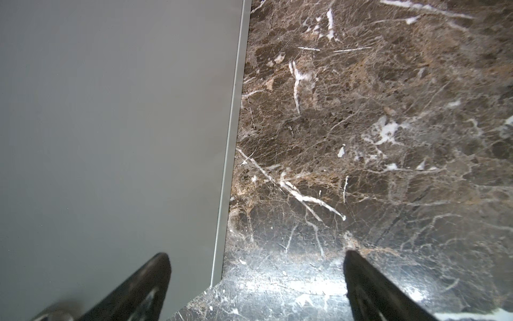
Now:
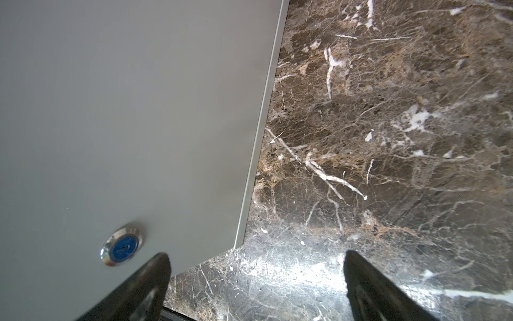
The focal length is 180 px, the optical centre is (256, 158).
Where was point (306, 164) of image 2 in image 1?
[281, 185]
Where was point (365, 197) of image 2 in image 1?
[343, 218]
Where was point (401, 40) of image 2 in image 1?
[363, 51]
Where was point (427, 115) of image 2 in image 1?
[396, 126]
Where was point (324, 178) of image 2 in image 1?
[300, 199]
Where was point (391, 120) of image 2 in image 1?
[361, 133]
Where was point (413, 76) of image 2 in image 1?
[378, 87]
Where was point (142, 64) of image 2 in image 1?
[54, 104]
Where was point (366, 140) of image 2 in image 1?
[339, 155]
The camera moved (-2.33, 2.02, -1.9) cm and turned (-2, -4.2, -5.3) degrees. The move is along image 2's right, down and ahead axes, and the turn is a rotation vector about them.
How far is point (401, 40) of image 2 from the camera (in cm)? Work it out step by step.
In image 1: (363, 51)
Lens distortion: small, but non-square pixels can throw off triangulation
Depth by eye: about 21.1 cm
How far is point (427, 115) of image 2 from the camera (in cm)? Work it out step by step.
In image 1: (396, 126)
Lens distortion: small
Without the rotation = (396, 126) rotated by (2, 4.2, 5.3) degrees = (422, 132)
Shift in y = 132 - 115 = 17 px
Pixels from centre = 132 - 158 = -26 px
Depth = (focal length * move down - pixels from centre * move ahead) / shift = (180 * 2.02 - (-26) * (-1.9)) / 17 = (363.6 - 49.4) / 17 = 314.2 / 17 = 18.5 cm
